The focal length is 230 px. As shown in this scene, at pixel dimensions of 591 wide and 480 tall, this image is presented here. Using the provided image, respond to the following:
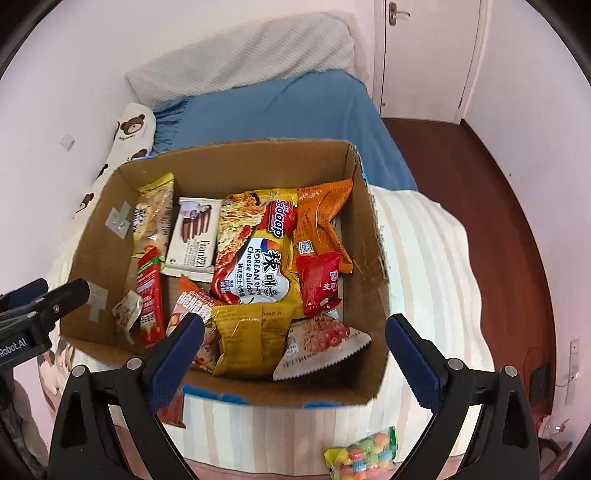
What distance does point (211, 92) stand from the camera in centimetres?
116.3

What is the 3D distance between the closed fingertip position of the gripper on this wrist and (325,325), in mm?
80

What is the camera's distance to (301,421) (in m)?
0.205

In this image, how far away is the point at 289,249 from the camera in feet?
0.846

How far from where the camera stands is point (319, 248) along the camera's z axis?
25.0cm

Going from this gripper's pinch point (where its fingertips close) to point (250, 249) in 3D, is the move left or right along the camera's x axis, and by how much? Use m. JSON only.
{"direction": "left", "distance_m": 0.048}

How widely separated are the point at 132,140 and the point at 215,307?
1.286m

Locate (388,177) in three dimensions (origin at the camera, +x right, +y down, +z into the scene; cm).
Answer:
(31.8, -24.6, 69.5)

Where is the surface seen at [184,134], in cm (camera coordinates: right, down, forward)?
(-58.3, -62.1, 100.9)

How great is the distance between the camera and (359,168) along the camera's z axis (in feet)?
0.690

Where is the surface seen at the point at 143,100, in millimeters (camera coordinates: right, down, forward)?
(-1090, -1089, 1113)

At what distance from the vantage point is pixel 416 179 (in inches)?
48.40

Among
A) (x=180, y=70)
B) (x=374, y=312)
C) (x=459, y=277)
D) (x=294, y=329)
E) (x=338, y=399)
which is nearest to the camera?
(x=338, y=399)

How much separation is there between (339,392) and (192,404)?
18.7 centimetres

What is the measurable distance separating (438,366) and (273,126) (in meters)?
1.053

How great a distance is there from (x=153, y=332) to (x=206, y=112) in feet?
4.138

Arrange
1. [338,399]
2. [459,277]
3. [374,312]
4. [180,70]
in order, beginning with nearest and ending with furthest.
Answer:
[338,399] < [374,312] < [459,277] < [180,70]

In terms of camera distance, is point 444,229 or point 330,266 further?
point 444,229

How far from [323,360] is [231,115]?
1206 mm

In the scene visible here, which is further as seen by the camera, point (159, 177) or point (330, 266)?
point (159, 177)

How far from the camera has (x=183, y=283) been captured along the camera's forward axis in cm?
24.1

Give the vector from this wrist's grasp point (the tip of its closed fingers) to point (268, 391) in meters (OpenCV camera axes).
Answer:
(-0.021, 0.078, 0.030)

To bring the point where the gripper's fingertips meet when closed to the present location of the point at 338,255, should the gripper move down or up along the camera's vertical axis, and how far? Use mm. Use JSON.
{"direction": "up", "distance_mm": 31}

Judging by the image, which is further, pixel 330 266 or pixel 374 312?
pixel 330 266

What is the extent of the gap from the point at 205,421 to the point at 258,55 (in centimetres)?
161.4

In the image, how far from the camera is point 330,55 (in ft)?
3.322

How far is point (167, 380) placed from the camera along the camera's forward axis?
6.5cm
